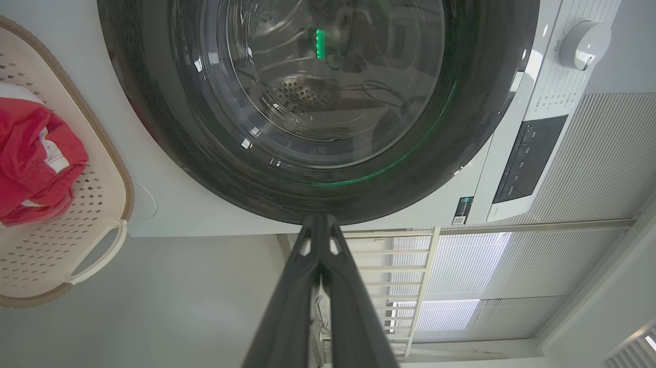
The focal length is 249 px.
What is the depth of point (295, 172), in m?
0.377
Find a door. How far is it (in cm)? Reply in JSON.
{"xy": [317, 168], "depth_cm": 37.8}
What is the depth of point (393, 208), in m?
0.377
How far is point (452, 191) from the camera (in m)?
0.412
